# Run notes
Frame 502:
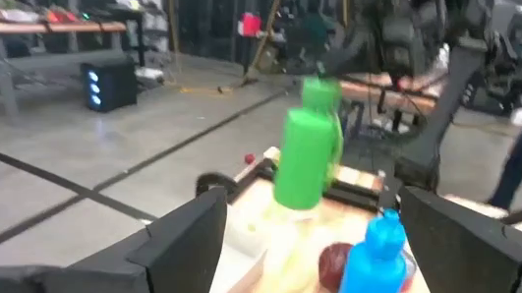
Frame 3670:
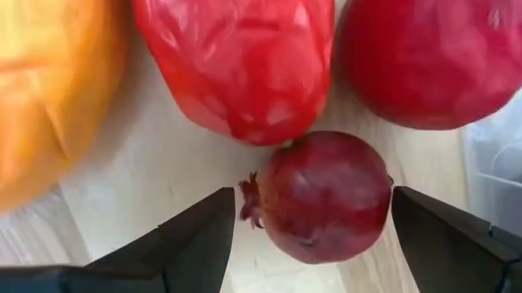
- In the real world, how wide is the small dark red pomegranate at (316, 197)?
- 4.8 centimeters
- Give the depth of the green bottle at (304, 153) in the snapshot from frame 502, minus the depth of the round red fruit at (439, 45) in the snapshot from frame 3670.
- 33.0 centimeters
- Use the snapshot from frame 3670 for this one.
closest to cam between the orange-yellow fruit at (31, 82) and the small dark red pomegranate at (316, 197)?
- the orange-yellow fruit
